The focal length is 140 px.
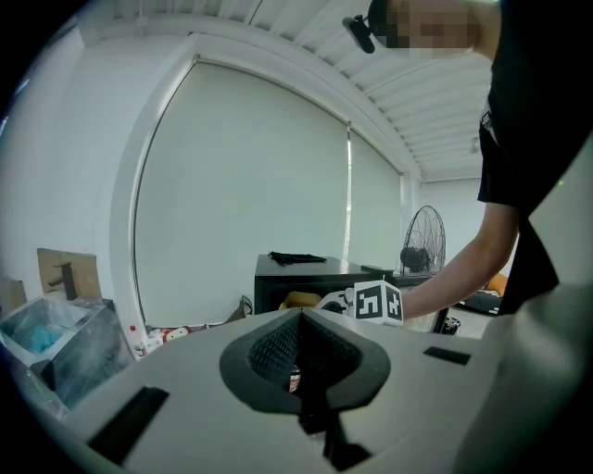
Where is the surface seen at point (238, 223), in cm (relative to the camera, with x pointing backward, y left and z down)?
(-88.4, 39.8, -9.8)

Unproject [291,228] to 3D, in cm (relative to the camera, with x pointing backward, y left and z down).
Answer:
(-110.2, 5.7, -8.0)

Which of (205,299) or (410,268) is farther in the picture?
(410,268)

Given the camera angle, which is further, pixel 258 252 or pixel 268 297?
pixel 258 252

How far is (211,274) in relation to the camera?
0.803m

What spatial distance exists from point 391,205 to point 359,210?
1.006m

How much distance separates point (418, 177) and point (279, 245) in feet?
12.101

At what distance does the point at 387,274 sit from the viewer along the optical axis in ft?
1.158

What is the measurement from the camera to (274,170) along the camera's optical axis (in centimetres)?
99.4

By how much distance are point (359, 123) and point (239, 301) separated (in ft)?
7.697

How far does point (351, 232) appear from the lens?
1.497 m

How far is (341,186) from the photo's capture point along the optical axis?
139.1cm

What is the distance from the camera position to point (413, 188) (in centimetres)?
233.8

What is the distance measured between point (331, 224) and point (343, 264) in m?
0.881

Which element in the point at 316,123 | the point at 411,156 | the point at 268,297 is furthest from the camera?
the point at 411,156

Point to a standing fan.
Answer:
(423, 243)

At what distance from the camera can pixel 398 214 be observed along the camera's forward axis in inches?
90.12

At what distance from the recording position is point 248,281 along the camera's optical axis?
940 mm
